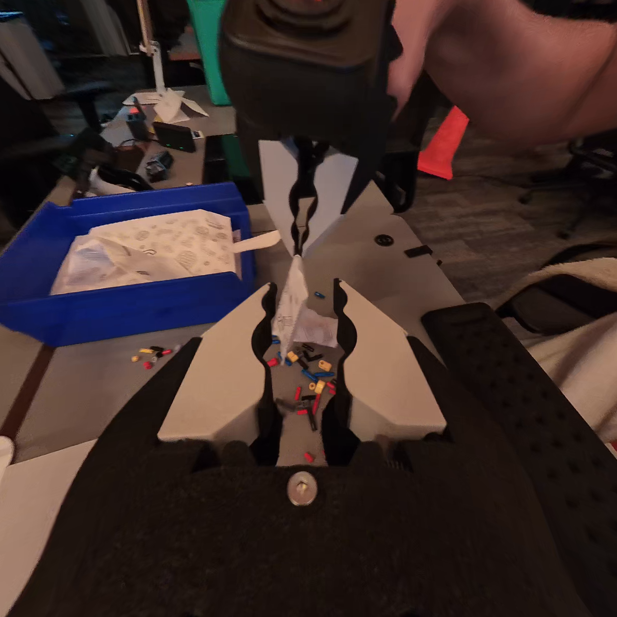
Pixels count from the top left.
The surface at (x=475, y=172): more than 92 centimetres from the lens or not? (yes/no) yes
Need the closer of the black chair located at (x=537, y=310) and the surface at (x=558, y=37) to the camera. The nearer one is the surface at (x=558, y=37).
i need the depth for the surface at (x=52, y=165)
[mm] Estimated at 760 millimetres.
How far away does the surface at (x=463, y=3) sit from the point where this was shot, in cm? About 16.3 centimetres.
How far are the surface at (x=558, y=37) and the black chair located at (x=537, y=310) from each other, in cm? It comes to 33.3 centimetres.
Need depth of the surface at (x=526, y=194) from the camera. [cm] Maybe 175.0 centimetres.
